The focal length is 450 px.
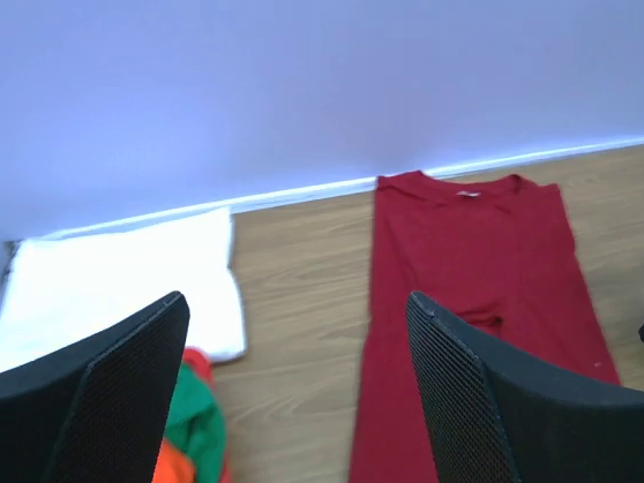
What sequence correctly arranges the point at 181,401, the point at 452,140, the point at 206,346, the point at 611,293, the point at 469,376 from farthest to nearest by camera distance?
the point at 452,140
the point at 611,293
the point at 206,346
the point at 181,401
the point at 469,376

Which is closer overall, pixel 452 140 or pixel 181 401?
pixel 181 401

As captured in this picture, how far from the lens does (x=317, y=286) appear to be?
55.9cm

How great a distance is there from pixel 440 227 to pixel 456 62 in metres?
0.221

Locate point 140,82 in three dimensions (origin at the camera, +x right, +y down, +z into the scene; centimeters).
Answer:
(-21.5, -18.8, 52.9)

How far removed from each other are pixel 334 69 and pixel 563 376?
54.8 cm

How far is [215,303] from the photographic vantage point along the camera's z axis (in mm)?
509

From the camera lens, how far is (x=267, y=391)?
0.464 meters

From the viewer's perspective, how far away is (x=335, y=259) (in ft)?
1.930

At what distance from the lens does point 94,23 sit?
47.2 cm

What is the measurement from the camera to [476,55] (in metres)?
0.605

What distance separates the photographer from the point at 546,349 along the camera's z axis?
0.491 m

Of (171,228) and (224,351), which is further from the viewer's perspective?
(171,228)

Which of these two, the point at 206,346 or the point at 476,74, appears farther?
the point at 476,74

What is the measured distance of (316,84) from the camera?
58.2 cm

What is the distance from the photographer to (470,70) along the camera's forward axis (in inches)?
24.37

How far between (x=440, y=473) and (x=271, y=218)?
549 millimetres

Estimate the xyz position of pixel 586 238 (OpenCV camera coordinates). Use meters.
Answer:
(0.356, -0.005, 0.610)

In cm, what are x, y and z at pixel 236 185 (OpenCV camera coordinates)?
(-12.7, -8.3, 66.5)

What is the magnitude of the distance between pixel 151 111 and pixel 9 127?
0.546 ft

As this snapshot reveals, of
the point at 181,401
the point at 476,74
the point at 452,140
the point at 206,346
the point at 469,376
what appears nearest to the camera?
the point at 469,376

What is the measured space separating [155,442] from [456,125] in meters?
0.653

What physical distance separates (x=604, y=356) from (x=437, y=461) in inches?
18.25
